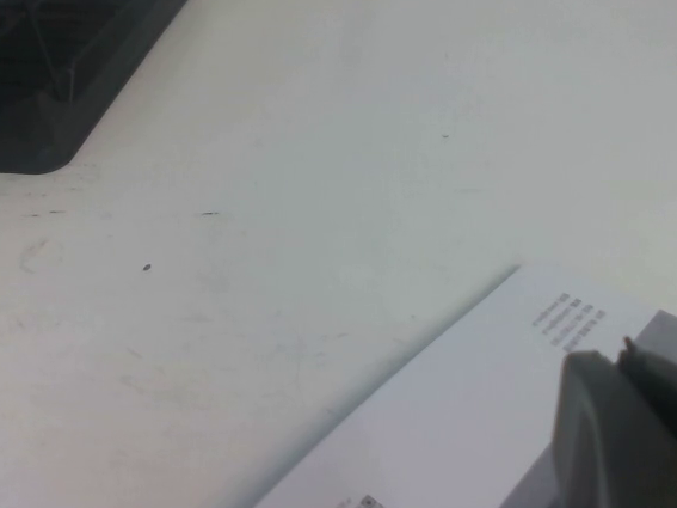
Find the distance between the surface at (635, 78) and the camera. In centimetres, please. 46.9 centimetres
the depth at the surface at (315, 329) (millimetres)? 307 millimetres
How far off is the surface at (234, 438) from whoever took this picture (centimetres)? 26.6 centimetres
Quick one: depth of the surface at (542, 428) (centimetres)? 26.2 centimetres
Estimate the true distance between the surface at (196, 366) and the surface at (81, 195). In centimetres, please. 14.7 centimetres
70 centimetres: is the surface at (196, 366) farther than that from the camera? no
